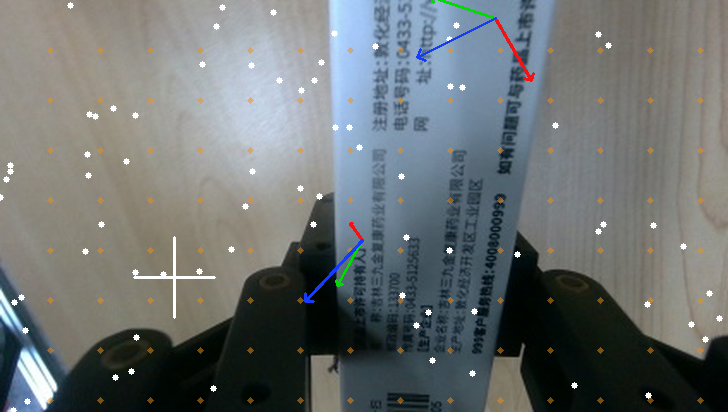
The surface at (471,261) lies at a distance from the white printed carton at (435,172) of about 19 millimeters.
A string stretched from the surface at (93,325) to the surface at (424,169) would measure 230 millimeters.
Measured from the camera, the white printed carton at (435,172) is 63 millimeters away.
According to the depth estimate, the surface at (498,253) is 68 millimeters from the camera.
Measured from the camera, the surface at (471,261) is 69 millimeters away.
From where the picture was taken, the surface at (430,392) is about 83 millimeters away.
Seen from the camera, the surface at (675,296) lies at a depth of 182 millimeters.
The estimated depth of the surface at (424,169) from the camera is 63 millimeters.
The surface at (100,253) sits 190 millimeters from the camera.
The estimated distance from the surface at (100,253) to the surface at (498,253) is 201 millimeters.
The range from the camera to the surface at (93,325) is 208 millimeters.
